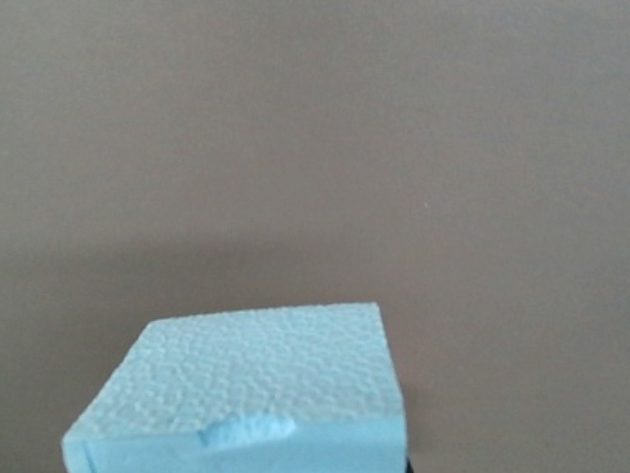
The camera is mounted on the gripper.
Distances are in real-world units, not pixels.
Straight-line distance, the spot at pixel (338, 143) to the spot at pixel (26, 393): 38.3 cm.
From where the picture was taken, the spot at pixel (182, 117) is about 47.9 cm away.
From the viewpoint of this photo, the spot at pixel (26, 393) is 56.0 cm away.
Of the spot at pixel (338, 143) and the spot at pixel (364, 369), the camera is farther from the spot at pixel (338, 143).
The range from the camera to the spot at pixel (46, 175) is 50.0 cm.
